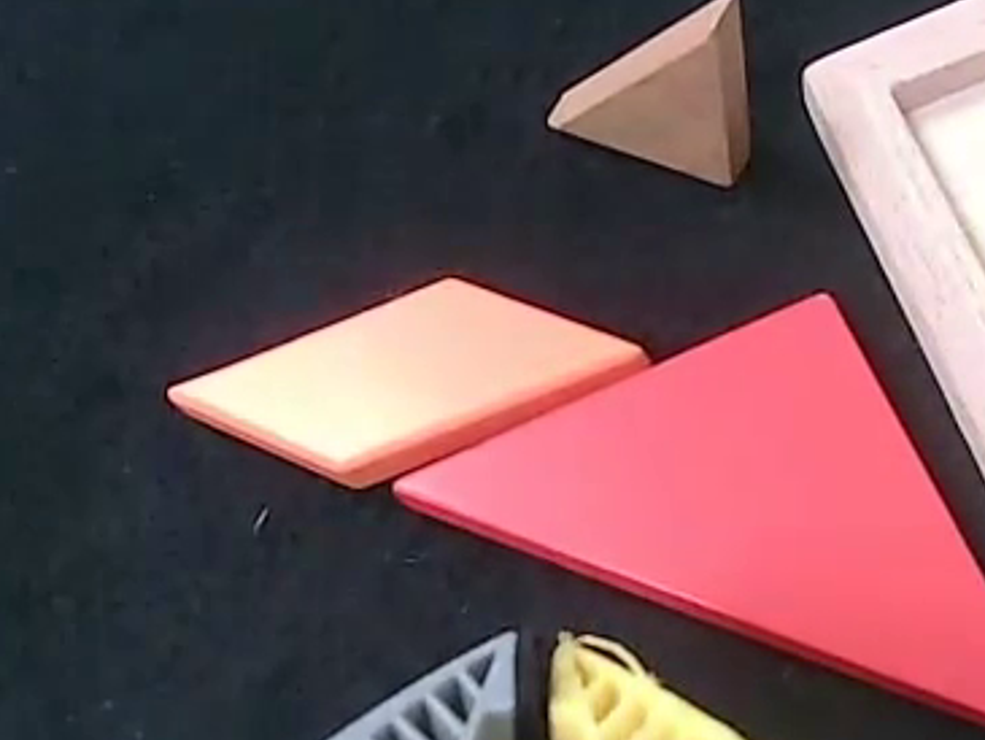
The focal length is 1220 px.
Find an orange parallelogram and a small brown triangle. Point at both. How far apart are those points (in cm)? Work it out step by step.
Orange parallelogram: at (408, 374), depth: about 18.2 cm
Small brown triangle: at (662, 93), depth: about 17.5 cm
Difference in the image plane: about 5.4 cm
Depth difference = 18.2 - 17.5 = 0.7 cm
Total distance = sqrt(difference in the image plane^2 + depth difference^2) = sqrt(5.4^2 + 0.7^2) = 5.4 cm
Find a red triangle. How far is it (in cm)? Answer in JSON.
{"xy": [756, 498], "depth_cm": 16.3}
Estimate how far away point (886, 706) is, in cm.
15.7
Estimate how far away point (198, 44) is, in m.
0.23
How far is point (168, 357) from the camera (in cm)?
20.2
